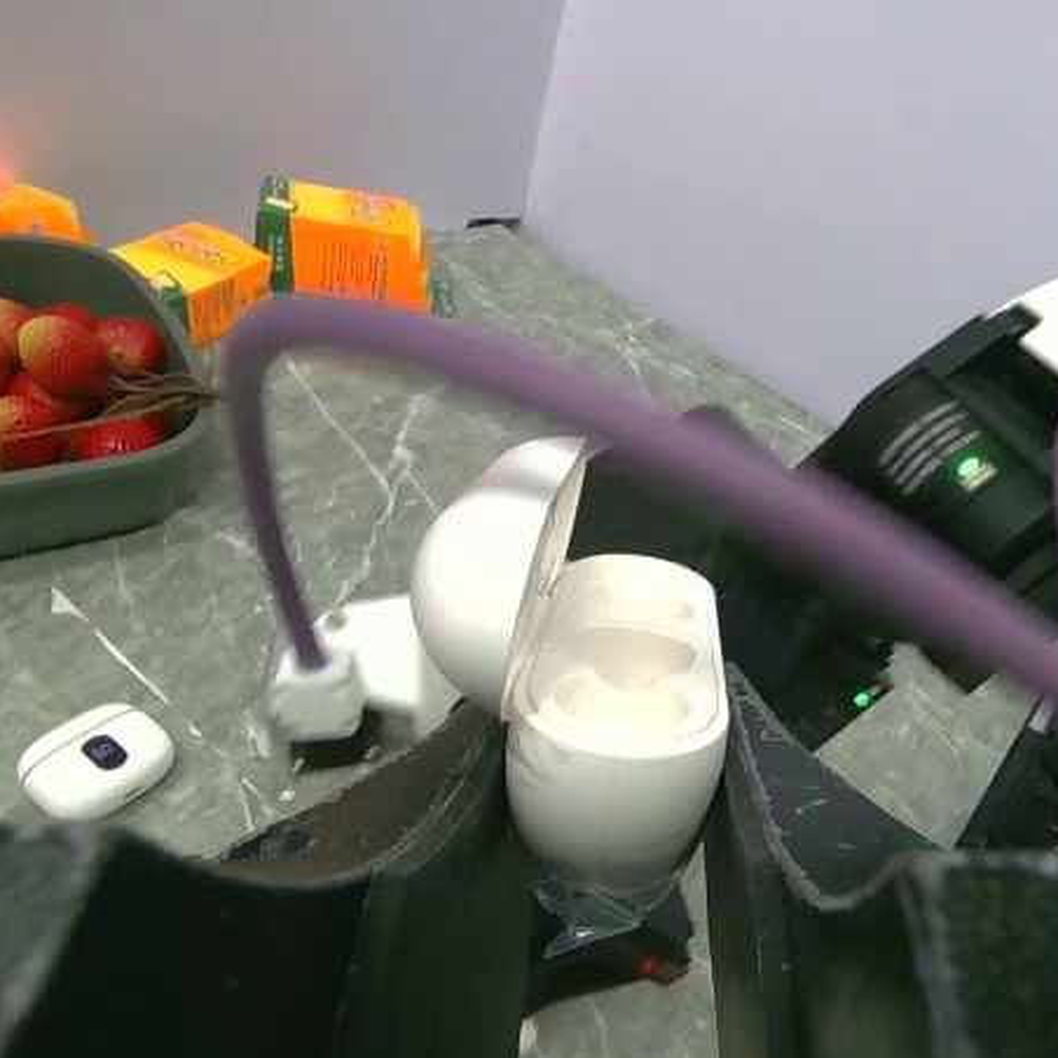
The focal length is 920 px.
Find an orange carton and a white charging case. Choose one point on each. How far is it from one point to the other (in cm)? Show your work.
Orange carton: at (338, 244), depth ≈ 72.9 cm
White charging case: at (593, 654), depth ≈ 10.8 cm
Gap across the image ≈ 37.0 cm
Depth gap = 72.9 - 10.8 = 62.1 cm
Total distance = √(gap across the image² + depth gap²) = √(37.0² + 62.1²) = 72.3 cm
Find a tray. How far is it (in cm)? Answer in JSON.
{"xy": [64, 504], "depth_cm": 45.6}
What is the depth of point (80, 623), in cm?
45.2
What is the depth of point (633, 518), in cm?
21.1
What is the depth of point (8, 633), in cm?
43.5
